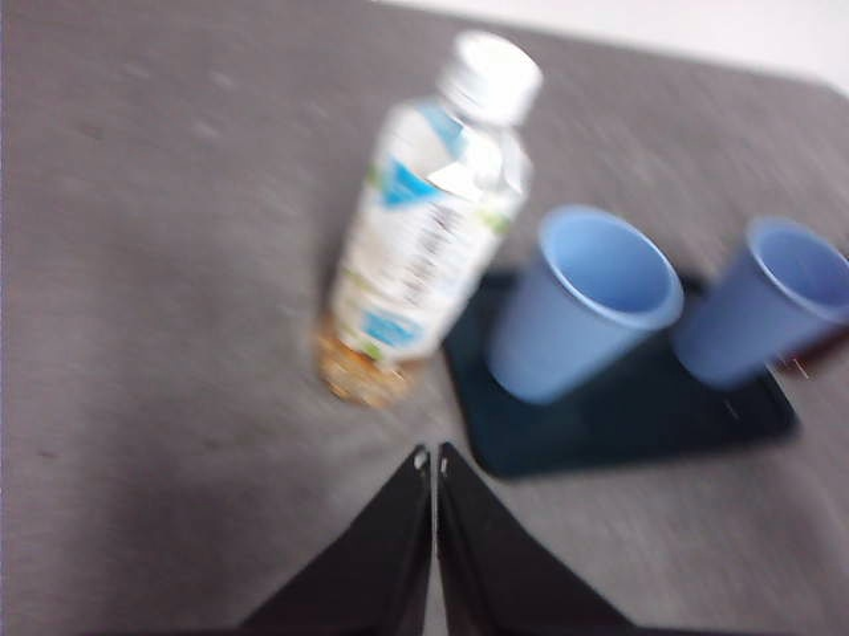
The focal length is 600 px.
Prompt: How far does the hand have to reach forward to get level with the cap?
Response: Along the gripper's pointing direction, the cap lies ahead of the fingertips by 13.2 centimetres.

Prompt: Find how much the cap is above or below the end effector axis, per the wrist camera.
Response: In the wrist view, the vertical jog that puts the tool tip in line with the cap is 7.6 centimetres up.

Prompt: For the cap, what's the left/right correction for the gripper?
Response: The off-center distance of the cap from the gripper centerline is 2.0 centimetres right.

